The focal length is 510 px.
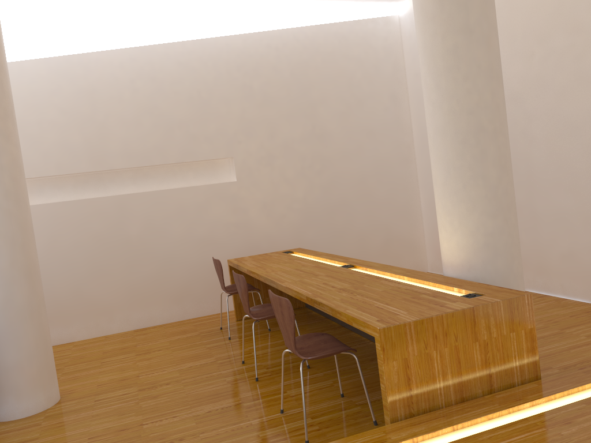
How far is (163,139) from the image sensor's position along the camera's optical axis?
5.28 meters

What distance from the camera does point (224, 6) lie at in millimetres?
5428

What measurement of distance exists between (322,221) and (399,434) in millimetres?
4008

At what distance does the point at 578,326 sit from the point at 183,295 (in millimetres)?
3626

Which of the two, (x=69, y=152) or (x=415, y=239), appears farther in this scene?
(x=415, y=239)

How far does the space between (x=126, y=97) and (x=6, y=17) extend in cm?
131

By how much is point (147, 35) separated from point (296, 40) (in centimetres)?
160

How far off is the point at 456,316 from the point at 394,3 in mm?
4924

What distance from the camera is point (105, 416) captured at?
3.05 metres

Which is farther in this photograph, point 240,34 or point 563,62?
point 240,34

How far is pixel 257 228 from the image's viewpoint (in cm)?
561

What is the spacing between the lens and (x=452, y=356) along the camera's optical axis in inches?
83.6

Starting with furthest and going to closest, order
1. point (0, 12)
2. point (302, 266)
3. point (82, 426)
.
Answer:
point (0, 12), point (302, 266), point (82, 426)

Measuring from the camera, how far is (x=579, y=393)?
2109 mm

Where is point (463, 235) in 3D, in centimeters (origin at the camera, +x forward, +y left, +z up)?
(275, -90, -7)

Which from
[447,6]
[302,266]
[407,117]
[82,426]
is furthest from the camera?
[407,117]

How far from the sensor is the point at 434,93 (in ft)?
9.09

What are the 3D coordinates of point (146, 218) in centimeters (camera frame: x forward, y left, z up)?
(524, 152, 3)

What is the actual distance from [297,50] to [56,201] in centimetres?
303

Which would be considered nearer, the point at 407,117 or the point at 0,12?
the point at 0,12

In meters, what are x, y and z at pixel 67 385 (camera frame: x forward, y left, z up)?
(3.74, 1.67, -1.19)

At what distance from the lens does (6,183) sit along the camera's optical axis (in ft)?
10.5

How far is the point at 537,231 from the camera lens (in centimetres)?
454
